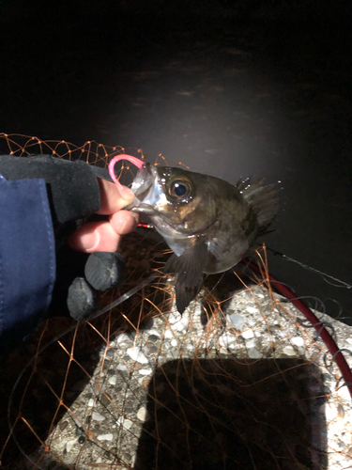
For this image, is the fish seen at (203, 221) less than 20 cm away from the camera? Nope
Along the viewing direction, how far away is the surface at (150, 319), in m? Roughly 0.339 m
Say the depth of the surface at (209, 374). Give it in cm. Roughly 29.9 cm
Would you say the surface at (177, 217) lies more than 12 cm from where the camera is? Yep
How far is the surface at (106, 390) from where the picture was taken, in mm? Roughly 285 mm
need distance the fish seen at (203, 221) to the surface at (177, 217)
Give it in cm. Roughly 2.2 cm
